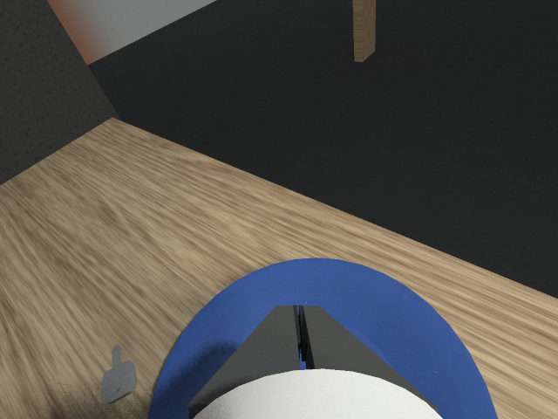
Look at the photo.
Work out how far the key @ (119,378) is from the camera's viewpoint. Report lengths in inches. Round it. 10 in
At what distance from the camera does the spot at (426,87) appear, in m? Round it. 2.09 m
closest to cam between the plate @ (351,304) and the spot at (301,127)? the plate @ (351,304)
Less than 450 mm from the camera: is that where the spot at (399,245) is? yes
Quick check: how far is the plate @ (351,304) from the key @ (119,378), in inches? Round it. 7 in
